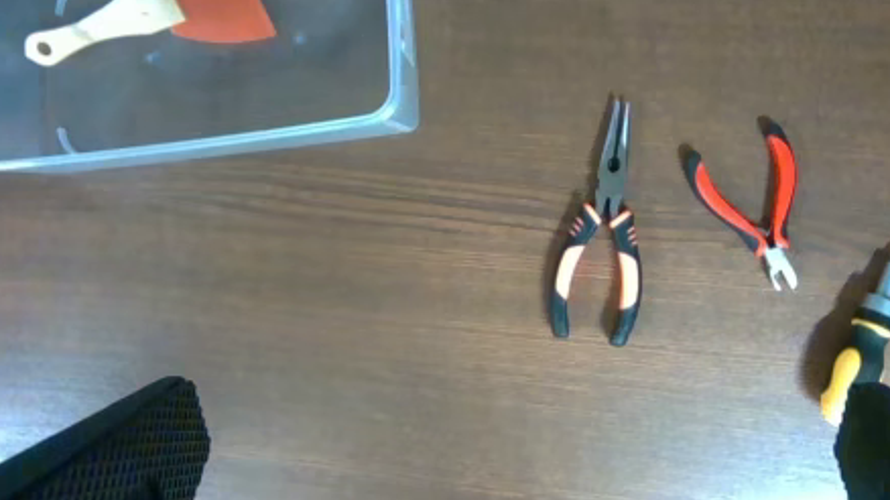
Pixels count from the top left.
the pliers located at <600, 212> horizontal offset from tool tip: right 2 inches
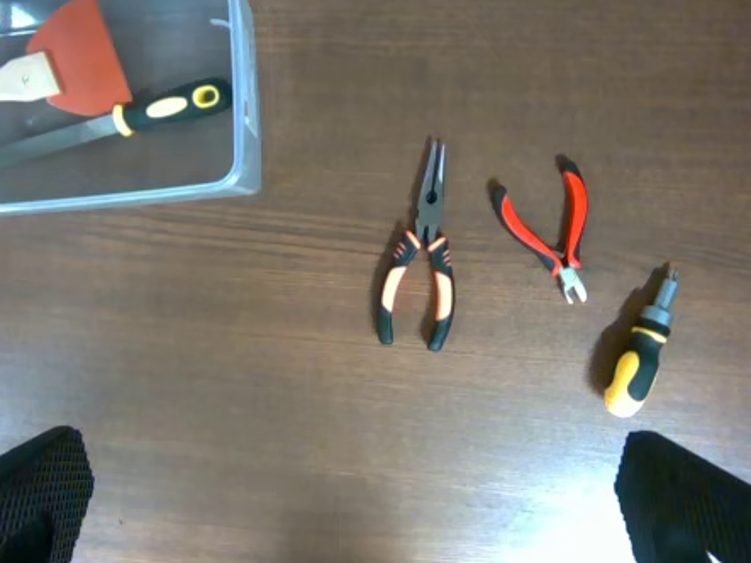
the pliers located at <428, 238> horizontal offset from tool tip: right 2 inches
